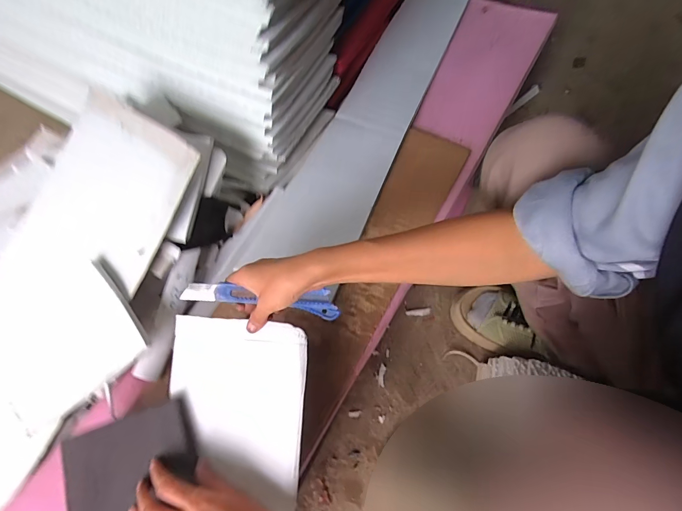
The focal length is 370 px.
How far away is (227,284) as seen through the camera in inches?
15.63

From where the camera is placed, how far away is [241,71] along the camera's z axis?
1.546ft

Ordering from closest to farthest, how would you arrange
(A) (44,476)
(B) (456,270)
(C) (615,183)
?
(C) (615,183), (B) (456,270), (A) (44,476)

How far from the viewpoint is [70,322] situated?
0.465 metres

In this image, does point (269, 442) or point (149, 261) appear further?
point (149, 261)

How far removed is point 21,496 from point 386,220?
0.585 m

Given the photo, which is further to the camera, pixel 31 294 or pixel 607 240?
pixel 31 294

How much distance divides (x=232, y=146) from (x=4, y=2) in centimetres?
41.6

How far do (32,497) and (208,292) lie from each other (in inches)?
13.07

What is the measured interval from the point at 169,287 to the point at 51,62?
49.1 centimetres

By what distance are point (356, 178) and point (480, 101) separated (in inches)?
22.46

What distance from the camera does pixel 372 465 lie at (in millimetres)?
535

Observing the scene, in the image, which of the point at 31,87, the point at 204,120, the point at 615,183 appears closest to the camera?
the point at 615,183

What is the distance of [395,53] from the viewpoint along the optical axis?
1.270 m

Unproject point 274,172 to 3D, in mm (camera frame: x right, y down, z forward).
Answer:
(-109, -137, 611)

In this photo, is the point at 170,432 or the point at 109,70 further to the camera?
the point at 109,70

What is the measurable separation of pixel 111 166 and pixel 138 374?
0.886ft

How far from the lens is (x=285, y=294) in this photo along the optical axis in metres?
0.354

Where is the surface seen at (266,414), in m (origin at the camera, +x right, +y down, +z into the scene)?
(-0.079, 0.170, 0.395)

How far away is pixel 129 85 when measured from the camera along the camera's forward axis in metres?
0.597

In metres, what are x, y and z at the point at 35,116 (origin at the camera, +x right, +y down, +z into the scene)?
(-0.634, -0.289, 0.768)

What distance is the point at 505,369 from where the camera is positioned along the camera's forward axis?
52.2 centimetres

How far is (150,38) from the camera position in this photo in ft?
1.649
